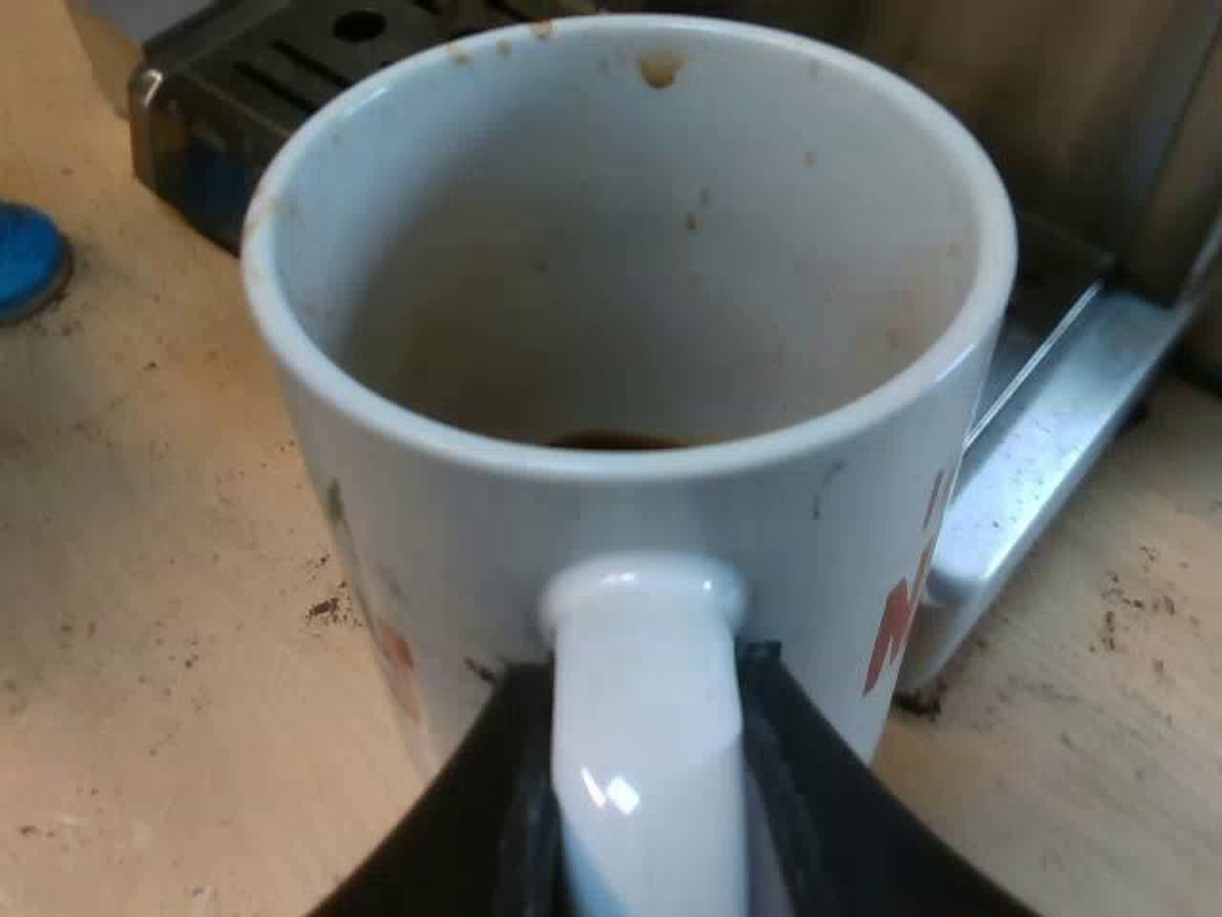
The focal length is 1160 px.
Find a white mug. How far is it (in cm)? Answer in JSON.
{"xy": [459, 535], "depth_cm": 10.9}
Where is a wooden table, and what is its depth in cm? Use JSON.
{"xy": [153, 631], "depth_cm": 34.1}
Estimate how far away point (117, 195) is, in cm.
45.1
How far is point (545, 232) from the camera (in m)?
0.165
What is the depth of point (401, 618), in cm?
12.7
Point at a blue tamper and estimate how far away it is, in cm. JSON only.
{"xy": [23, 258], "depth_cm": 40.3}
